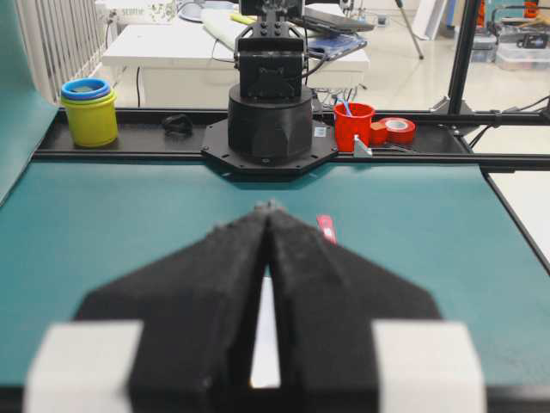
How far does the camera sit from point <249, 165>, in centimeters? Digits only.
74.9

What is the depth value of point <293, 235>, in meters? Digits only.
0.093

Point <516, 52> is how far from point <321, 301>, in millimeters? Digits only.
4139

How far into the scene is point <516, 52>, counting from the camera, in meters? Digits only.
3.696

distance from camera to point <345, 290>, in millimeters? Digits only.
69

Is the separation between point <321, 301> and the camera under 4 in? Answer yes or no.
Yes.

